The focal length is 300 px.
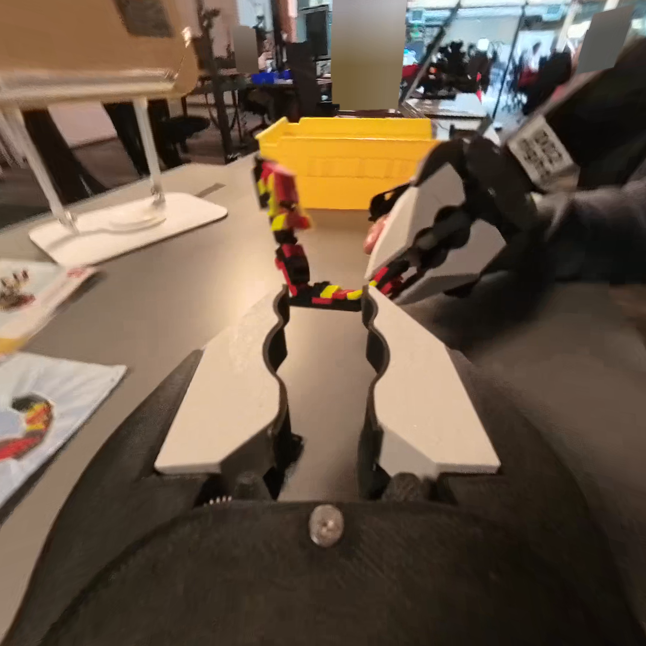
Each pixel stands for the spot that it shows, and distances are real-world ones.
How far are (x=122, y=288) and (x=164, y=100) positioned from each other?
115.86 inches

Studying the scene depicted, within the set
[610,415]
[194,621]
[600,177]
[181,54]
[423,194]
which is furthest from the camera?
[600,177]

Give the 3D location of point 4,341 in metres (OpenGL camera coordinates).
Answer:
(-0.262, -0.015, -0.258)

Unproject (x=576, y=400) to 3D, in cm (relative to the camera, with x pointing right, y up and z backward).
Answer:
(17.6, -5.3, -20.6)

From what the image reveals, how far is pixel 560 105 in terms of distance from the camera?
0.565 feet

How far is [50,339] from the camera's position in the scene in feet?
0.862

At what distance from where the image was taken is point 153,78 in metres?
0.375

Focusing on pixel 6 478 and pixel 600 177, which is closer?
pixel 6 478

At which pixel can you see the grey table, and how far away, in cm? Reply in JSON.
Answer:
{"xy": [172, 310], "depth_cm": 29.2}

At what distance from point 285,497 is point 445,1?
7106 mm

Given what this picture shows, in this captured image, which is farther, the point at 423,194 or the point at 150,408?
the point at 423,194

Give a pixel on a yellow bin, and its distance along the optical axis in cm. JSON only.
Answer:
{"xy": [360, 169], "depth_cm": 43.6}

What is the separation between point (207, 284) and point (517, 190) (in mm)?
288

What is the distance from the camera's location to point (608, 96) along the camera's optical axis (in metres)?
0.153

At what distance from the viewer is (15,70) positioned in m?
0.278

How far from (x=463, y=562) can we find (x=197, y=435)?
0.056 meters

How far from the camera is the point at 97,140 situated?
418.7 cm

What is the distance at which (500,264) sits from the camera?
0.189 m

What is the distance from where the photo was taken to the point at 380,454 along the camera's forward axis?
0.074 m

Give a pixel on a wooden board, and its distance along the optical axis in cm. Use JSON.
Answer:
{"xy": [67, 17], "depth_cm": 31.9}
